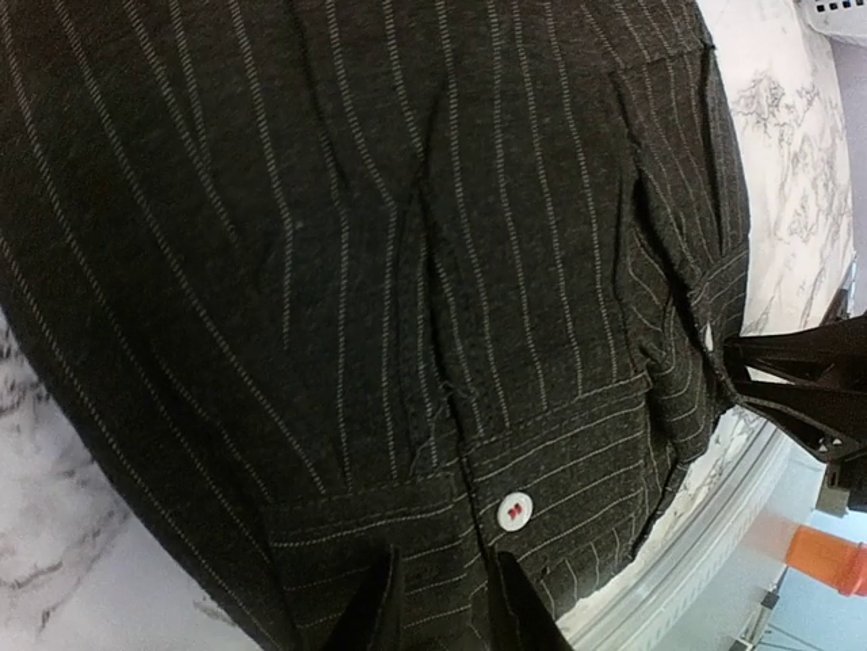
How far does the TCP still need to travel forward to reach the level of the white button seen at column 516, row 509 (cm)? Reply in plain English.

Roughly 2.5cm.

How far does the TCP still need to travel forward to reach the level of the cloth seen at column 359, row 271 (cm)? Reply in plain English.

Roughly 2.0cm.

sideways offset the cloth seen at column 359, row 271 vs gripper
(in cm) Reply in plain English.

Around 1.7cm left.

